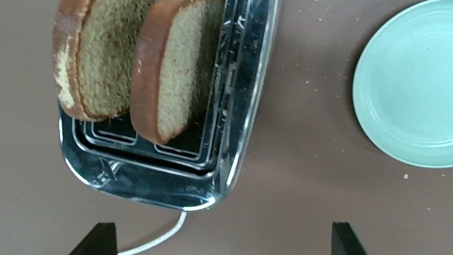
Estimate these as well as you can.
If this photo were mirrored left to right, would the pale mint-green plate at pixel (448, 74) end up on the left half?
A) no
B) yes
B) yes
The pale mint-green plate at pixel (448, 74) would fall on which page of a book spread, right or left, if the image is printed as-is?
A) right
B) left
A) right
